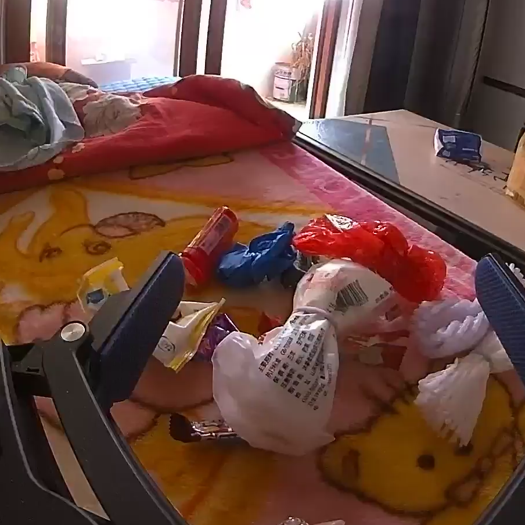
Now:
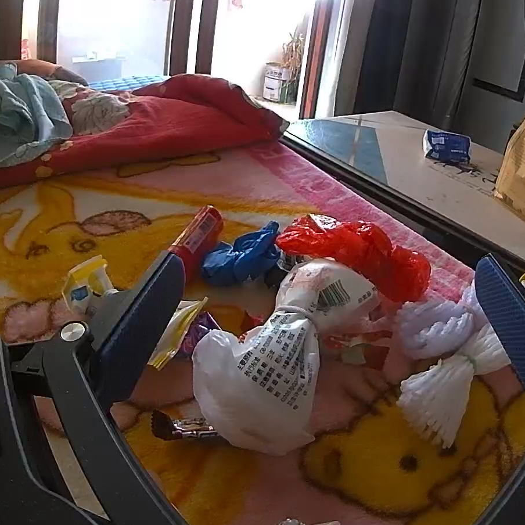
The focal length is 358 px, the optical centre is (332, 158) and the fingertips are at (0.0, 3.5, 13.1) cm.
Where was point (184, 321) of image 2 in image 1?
[201, 323]
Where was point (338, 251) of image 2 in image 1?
[355, 251]
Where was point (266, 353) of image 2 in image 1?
[287, 354]
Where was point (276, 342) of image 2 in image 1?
[297, 343]
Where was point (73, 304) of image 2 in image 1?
[88, 306]
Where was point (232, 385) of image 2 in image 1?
[252, 387]
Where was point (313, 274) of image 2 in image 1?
[331, 274]
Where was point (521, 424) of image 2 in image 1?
out of view
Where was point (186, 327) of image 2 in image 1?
[203, 328]
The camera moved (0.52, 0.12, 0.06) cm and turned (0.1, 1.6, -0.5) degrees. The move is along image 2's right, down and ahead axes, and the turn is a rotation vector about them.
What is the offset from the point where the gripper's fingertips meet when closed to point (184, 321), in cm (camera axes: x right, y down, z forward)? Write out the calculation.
Match in image 1: (201, 323)
Lens distortion: too large to triangulate
Depth ≈ 22.2 cm
Right of the camera ≈ -10.6 cm
Down from the camera ≈ 11.7 cm
Offset = (right, down, depth) − fingertips = (-10.6, 11.7, 22.2) − (0.0, 3.5, 13.1) = (-10.6, 8.2, 9.1) cm
If I closed now, would that point be between the fingertips? no
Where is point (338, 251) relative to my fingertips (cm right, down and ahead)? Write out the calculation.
Match in image 1: (355, 251)
Lens distortion: small
With the camera's turn undone = (355, 251) rotated by (-0.1, -1.6, 0.5) degrees = (344, 252)
Disparity in x = 344 − 338 = 6 px, too small to triangulate
Depth ≈ 27.7 cm
Right of the camera ≈ 0.5 cm
Down from the camera ≈ 7.4 cm
Offset = (right, down, depth) − fingertips = (0.5, 7.4, 27.7) − (0.0, 3.5, 13.1) = (0.5, 3.9, 14.6) cm
If I closed now, would that point be between the fingertips? no
